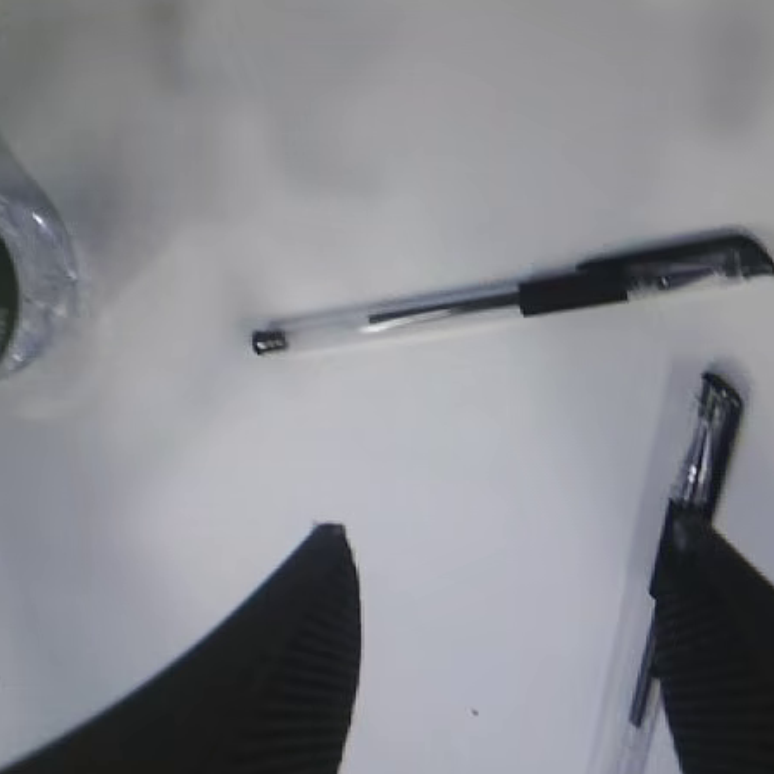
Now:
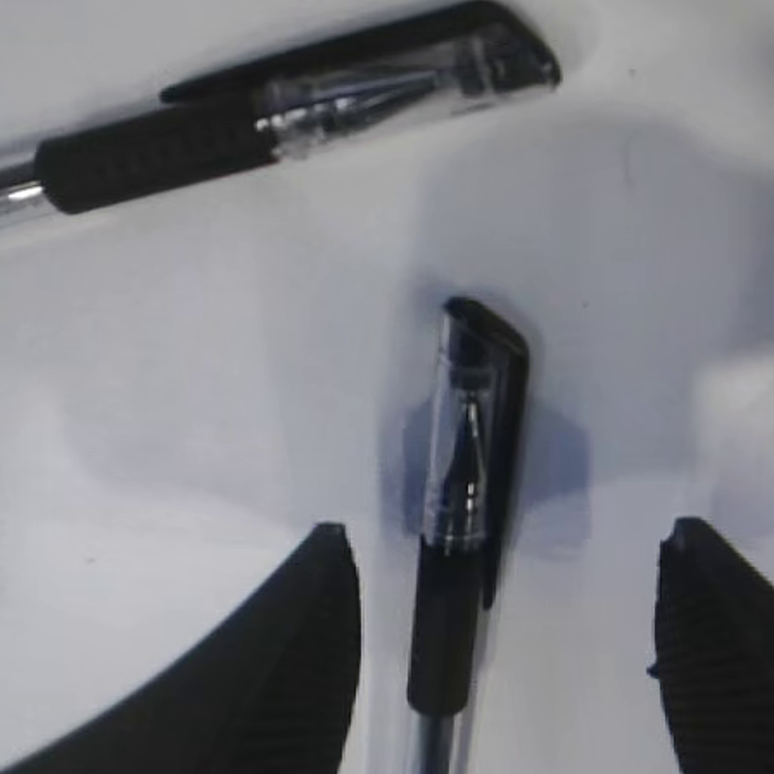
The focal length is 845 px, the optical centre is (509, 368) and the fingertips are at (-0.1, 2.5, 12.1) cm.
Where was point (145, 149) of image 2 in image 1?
[568, 290]
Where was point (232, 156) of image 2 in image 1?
[609, 297]
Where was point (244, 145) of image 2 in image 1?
[616, 292]
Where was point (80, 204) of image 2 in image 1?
[531, 312]
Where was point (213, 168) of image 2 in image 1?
[599, 302]
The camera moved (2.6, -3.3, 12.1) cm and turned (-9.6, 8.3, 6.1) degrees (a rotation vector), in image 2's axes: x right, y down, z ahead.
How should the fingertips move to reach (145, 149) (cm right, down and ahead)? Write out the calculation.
In image 1: (568, 290)
Lens distortion: small
With the camera's turn undone = (568, 290) rotated by (9.6, -8.3, -6.1) degrees = (429, 144)
Parallax in x = 429 - 145 = 284 px
Pixels from centre = 429 - 509 = -80 px
Depth = (focal length × move right - pixels from centre × move ahead) / parallax = (845 × 2.6 - (-80) × 12.1) / 284 = (2197 - (-968)) / 284 = 3165 / 284 = 11.1 cm
Right of the camera = (x - centre x) × depth / focal length = (145 - 509) × 11.1 / 845 = -4.8 cm
Down from the camera = (y - centre y) × depth / focal length = (149 - 368) × 11.1 / 845 = -2.9 cm
From the fingertips = (right, down, depth) - fingertips = (-4.8, -2.9, 11.1) - (-0.1, 2.5, 12.1) = (-4.7, -5.4, -1.0) cm
Between the fingers? no
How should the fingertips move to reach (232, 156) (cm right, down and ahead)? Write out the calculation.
In image 1: (609, 297)
Lens distortion: small
With the camera's turn undone = (609, 297) rotated by (9.6, -8.3, -6.1) degrees = (471, 148)
Parallax in x = 471 - 232 = 239 px
Pixels from centre = 471 - 509 = -38 px
Depth = (focal length × move right - pixels from centre × move ahead) / parallax = (845 × 2.6 - (-38) × 12.1) / 239 = (2197 - (-459.8)) / 239 = 2656.8 / 239 = 11.1 cm
Right of the camera = (x - centre x) × depth / focal length = (232 - 509) × 11.1 / 845 = -3.6 cm
Down from the camera = (y - centre y) × depth / focal length = (156 - 368) × 11.1 / 845 = -2.8 cm
From the fingertips = (right, down, depth) - fingertips = (-3.6, -2.8, 11.1) - (-0.1, 2.5, 12.1) = (-3.5, -5.3, -1.0) cm
Between the fingers? no
